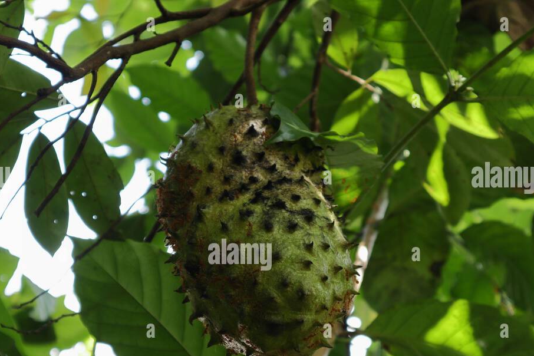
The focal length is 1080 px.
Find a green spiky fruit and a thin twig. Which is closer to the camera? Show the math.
Green spiky fruit: pixel (256, 214), depth: about 72.2 cm
Thin twig: pixel (319, 71), depth: about 96.9 cm
Depths: 72.2 < 96.9
Closer to the camera: green spiky fruit
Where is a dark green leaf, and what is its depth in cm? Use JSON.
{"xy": [175, 341], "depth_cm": 85.3}
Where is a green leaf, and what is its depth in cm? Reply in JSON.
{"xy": [480, 354], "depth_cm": 90.5}
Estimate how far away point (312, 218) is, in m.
0.732
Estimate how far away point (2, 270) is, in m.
1.192
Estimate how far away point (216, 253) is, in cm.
72.4
